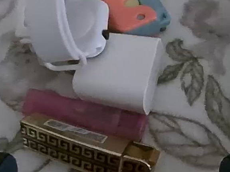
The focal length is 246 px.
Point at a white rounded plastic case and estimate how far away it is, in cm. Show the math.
Position in the image: (117, 73)
Opposite edges: (109, 105), (122, 34)
Apparent span = sqrt((122 - 109)^2 + (105 - 34)^2) = 72 px
Real span ≈ 4.2 cm
Depth = focal length * real span / apparent span = 246 * 4.2 / 72 = 14.4 cm
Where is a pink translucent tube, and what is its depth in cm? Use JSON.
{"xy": [86, 113], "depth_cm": 14.5}
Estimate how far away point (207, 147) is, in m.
0.131
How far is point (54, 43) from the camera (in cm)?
11.2
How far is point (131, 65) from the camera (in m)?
0.131
